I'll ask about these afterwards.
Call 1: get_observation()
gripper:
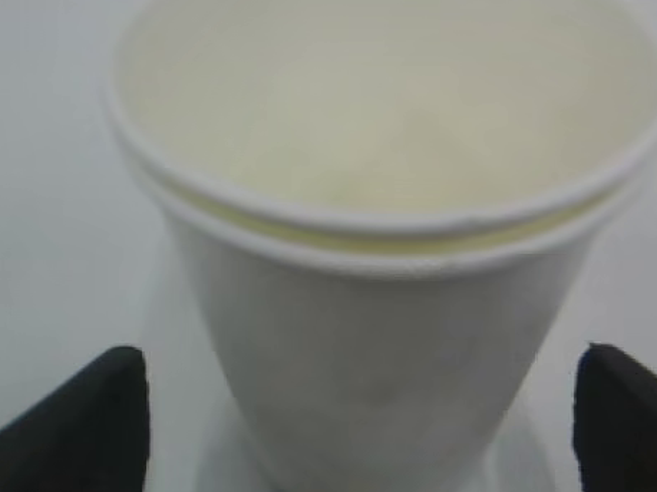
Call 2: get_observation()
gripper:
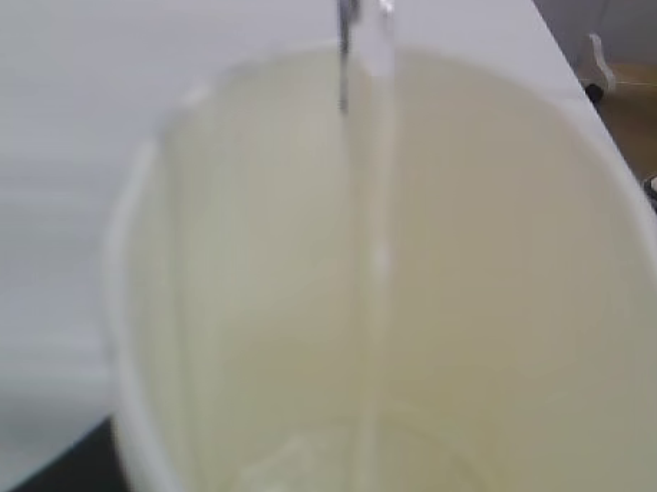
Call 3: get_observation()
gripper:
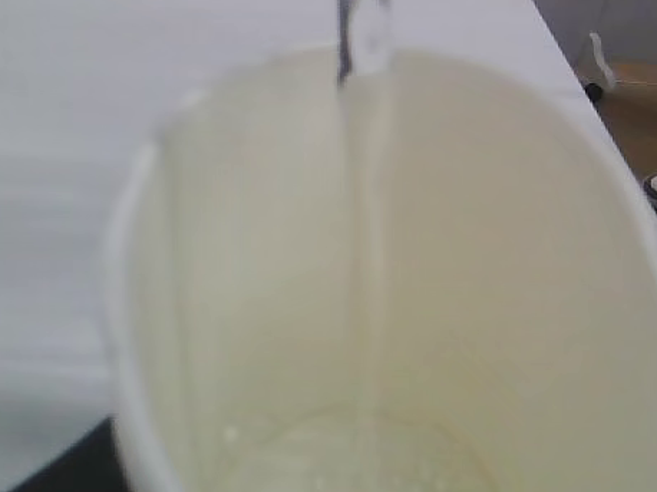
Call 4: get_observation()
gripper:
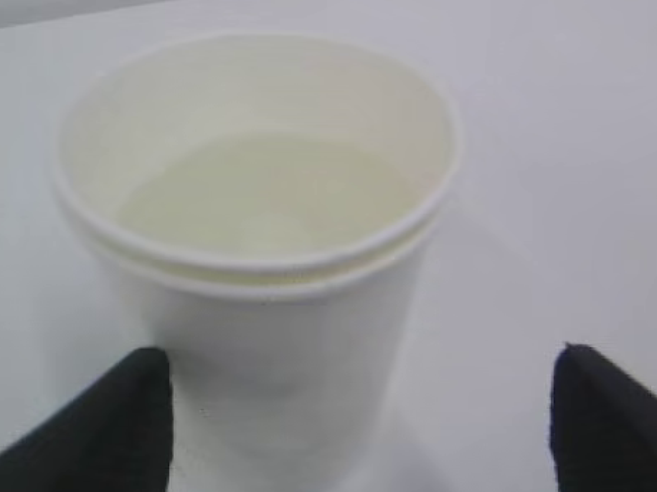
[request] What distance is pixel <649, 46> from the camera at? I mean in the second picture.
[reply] 189.0cm
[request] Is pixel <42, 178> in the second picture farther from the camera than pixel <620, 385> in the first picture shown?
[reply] Yes
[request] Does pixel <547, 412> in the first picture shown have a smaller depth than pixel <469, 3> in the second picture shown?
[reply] Yes
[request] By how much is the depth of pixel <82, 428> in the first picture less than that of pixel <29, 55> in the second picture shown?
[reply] 24.6cm
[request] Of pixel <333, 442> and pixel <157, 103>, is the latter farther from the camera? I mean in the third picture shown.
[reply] Yes
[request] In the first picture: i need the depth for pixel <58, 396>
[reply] 10.2cm
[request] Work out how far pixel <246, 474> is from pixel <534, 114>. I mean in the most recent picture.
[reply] 19.2cm
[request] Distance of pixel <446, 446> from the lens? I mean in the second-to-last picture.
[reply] 15.5cm
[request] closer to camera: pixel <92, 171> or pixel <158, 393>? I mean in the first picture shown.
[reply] Pixel <158, 393>
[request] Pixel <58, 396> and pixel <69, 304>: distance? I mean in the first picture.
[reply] 7.0cm
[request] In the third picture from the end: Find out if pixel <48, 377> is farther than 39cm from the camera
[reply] No
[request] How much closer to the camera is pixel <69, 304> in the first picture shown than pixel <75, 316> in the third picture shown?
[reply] 4.7cm
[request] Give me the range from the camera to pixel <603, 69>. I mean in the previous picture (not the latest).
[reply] 185.1cm
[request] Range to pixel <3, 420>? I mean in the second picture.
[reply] 18.7cm
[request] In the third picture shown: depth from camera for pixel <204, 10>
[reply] 39.9cm
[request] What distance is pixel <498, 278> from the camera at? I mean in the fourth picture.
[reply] 21.0cm
